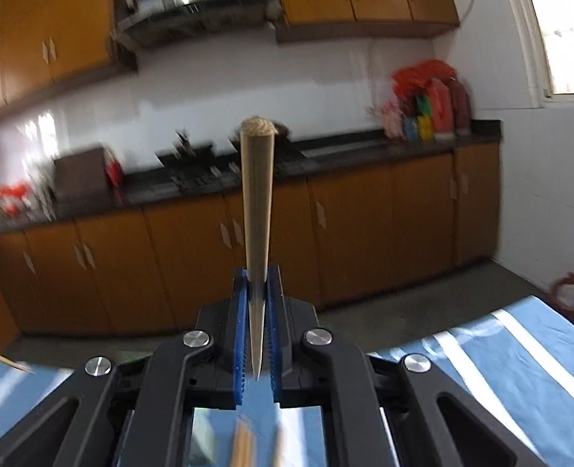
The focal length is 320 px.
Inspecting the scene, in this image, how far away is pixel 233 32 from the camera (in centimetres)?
166.1

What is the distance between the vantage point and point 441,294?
5.241 feet

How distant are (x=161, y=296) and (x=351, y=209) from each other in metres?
1.030

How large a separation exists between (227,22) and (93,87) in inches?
38.75

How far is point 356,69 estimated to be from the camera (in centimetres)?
183.1

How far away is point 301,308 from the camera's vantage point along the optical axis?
0.326 feet

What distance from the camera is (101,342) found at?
1517 millimetres

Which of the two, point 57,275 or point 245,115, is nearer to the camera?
point 57,275

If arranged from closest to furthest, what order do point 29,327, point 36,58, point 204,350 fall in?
point 204,350
point 36,58
point 29,327

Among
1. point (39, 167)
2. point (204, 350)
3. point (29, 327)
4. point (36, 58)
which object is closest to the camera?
point (204, 350)

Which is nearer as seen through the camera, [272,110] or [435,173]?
[435,173]

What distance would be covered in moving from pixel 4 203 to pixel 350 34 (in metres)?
2.607

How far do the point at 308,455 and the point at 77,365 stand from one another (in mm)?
1558

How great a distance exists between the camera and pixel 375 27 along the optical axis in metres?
1.522

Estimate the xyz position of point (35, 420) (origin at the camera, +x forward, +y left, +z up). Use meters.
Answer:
(0.043, 0.051, -0.043)

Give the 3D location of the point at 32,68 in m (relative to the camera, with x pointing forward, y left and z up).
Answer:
(1.197, 1.449, 0.903)

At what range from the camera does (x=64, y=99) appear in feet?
5.294

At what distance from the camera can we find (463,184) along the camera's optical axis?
152.9 cm

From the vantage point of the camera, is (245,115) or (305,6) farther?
(245,115)

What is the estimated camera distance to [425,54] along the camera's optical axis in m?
1.845

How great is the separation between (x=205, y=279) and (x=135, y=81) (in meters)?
1.303

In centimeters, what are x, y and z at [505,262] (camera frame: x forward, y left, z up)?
(165.9, -138.2, -22.4)

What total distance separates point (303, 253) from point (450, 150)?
934 millimetres
